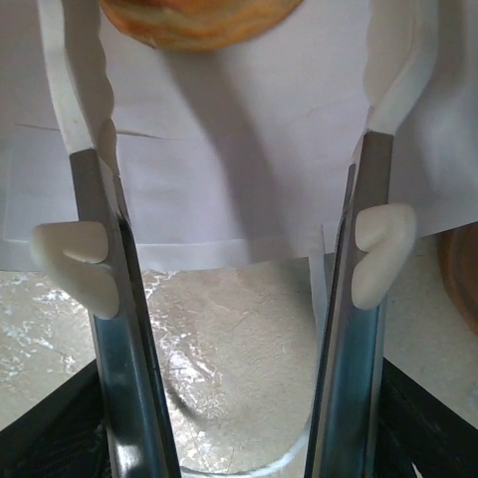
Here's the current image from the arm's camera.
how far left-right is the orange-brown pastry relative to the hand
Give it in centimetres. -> left by 1.9cm
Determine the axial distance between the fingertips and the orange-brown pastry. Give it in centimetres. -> roughly 10.9cm
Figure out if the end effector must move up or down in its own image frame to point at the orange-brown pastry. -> up
